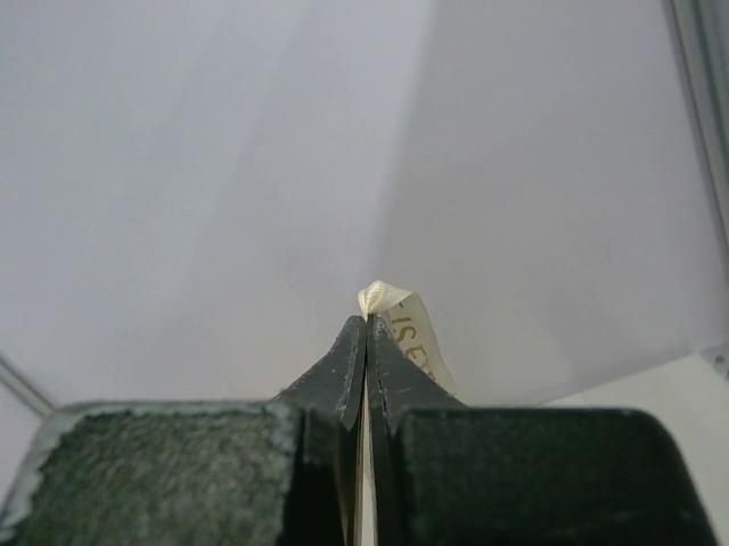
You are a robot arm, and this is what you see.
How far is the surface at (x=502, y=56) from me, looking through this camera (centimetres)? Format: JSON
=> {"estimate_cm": 52.2}
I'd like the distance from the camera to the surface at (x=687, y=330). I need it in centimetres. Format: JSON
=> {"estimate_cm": 69.1}
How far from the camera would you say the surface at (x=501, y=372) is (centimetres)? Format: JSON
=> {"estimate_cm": 75.2}
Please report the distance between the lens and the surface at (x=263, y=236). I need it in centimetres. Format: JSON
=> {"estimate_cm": 65.7}
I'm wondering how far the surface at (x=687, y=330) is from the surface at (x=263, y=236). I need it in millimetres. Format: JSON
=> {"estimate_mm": 679}
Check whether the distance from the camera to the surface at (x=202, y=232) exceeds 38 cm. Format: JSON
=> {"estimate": true}
